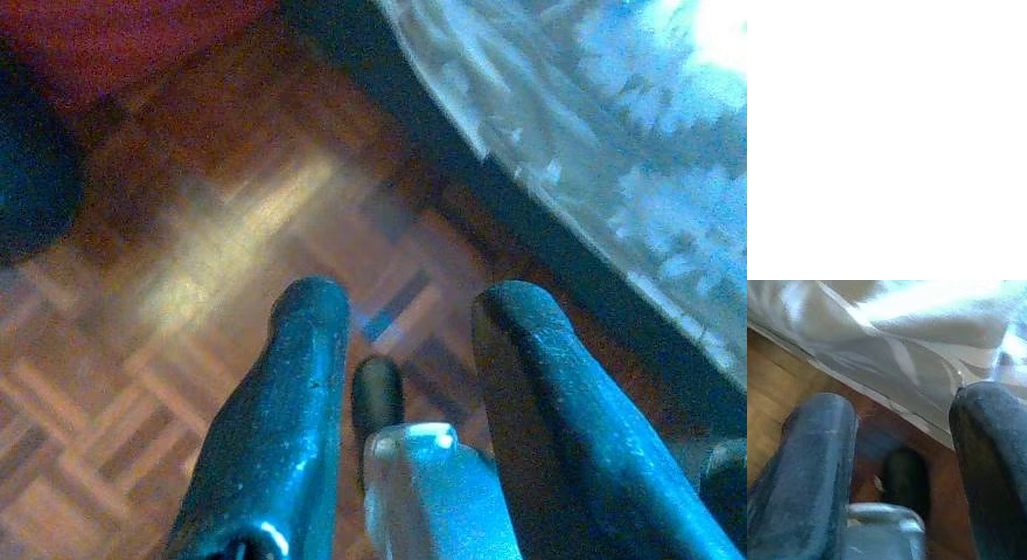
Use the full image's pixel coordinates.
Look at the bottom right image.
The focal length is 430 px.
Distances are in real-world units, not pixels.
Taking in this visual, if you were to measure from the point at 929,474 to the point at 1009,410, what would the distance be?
597 millimetres

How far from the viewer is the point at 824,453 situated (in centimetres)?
7.1

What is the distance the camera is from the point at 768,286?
258mm

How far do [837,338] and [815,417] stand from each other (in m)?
0.184

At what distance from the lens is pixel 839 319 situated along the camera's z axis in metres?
0.245

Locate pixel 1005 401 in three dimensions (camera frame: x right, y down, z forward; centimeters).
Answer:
(2.4, -0.4, 8.6)

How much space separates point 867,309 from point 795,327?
2.28 inches

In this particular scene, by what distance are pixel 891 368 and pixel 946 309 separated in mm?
72

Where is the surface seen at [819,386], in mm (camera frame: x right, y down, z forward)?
(-111, -55, 683)

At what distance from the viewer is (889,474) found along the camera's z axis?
0.660m

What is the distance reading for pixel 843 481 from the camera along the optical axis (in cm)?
7.1

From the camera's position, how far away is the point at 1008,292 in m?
0.212

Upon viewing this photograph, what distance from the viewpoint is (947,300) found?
219 mm

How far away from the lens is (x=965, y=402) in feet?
0.305

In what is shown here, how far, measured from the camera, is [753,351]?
69.2 cm

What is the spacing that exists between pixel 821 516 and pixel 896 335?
0.636 ft

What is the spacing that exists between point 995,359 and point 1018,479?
177 mm

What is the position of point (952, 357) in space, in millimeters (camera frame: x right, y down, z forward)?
(38, -37, 242)
